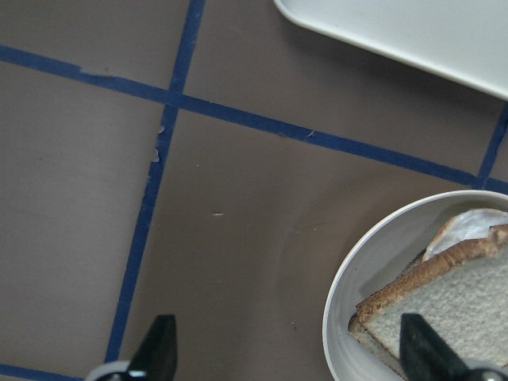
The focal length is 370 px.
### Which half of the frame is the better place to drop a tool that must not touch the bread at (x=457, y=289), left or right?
left

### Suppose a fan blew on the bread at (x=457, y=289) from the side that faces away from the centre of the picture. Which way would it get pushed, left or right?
left

